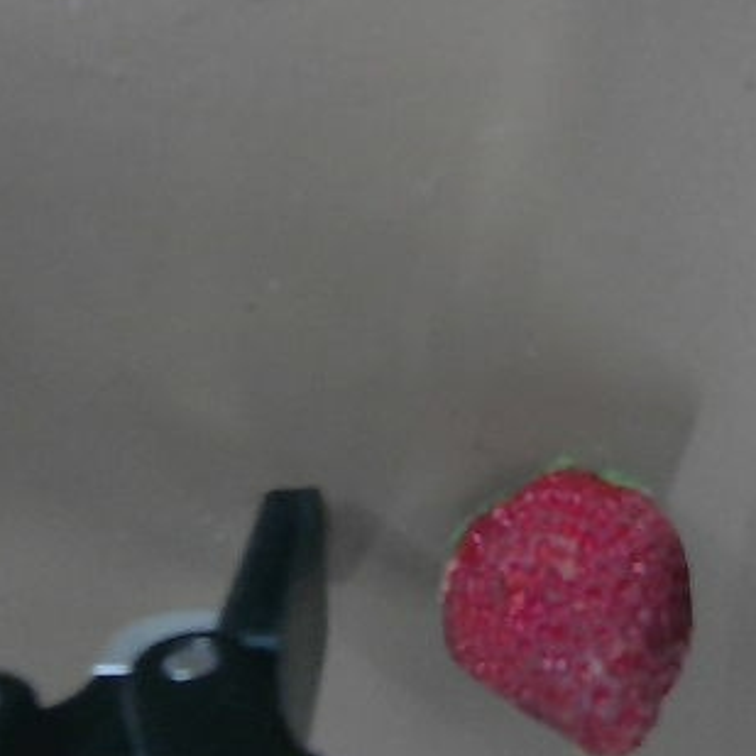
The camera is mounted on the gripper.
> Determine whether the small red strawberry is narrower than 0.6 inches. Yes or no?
no
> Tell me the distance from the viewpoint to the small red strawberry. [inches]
roughly 5.4 inches
